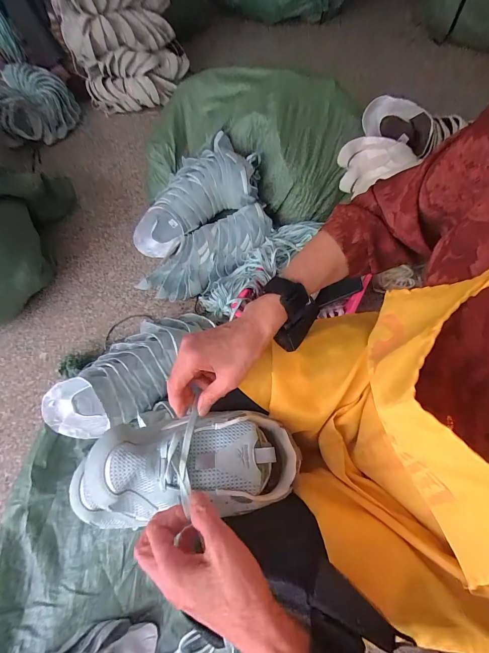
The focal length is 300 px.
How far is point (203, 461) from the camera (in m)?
0.302
